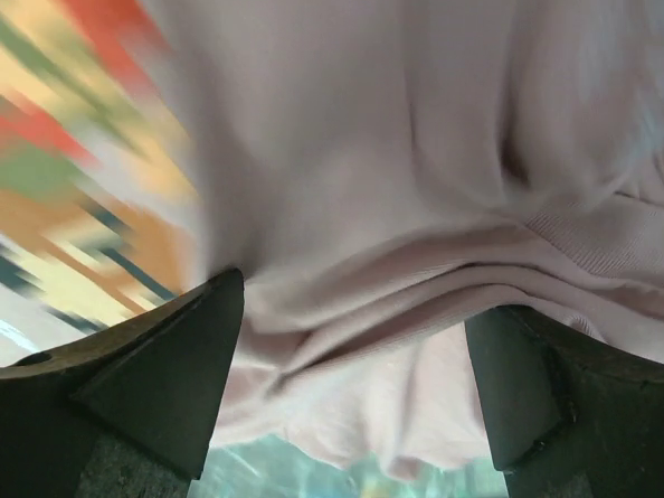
Must the jaws be moved left so they line up with the pink cloth seen at (x=440, y=142)? -> No.
What advance is still needed to bring the fingertips level with the pink cloth seen at (x=440, y=142) in metres? -> 0.005 meters.
